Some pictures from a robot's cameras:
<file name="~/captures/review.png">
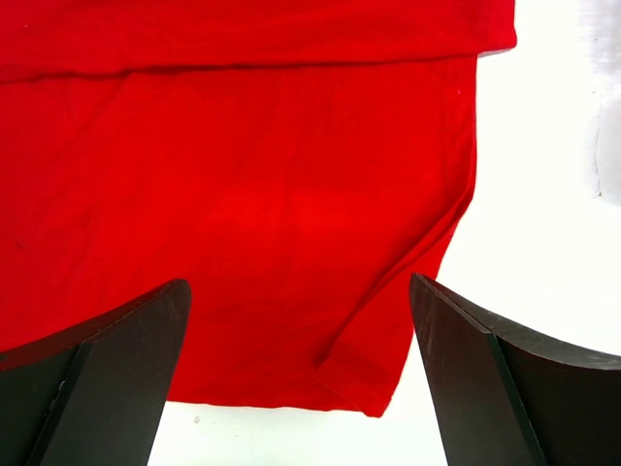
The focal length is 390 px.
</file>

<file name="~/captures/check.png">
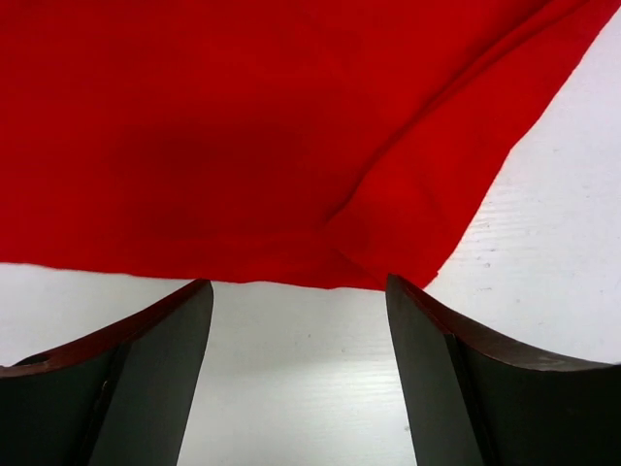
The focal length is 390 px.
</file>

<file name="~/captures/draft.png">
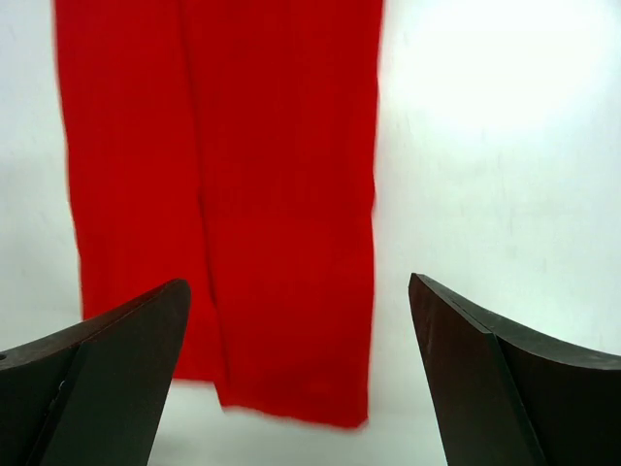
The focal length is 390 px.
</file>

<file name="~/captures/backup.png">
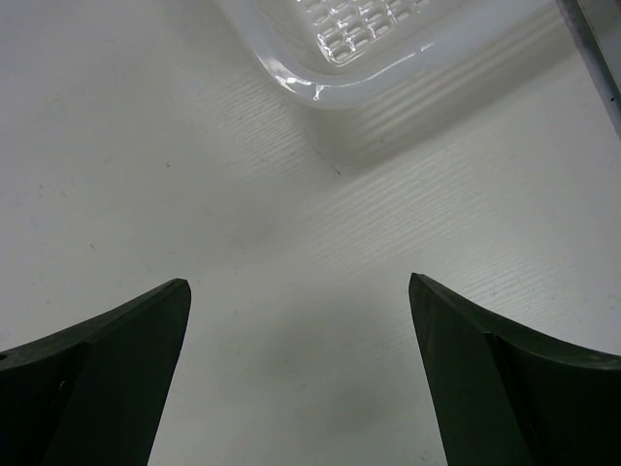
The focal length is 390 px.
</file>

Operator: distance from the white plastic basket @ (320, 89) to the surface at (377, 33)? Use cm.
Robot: Roughly 12.4 centimetres.
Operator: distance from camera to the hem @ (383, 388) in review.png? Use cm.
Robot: About 27.7 centimetres from the camera.
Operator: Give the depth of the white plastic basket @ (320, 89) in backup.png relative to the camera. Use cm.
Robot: I'd estimate 16.2 centimetres.
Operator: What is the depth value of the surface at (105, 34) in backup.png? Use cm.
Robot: The surface at (105, 34) in backup.png sits about 26.9 centimetres away.
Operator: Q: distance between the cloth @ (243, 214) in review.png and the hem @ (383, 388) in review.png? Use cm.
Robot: Roughly 16.1 centimetres.
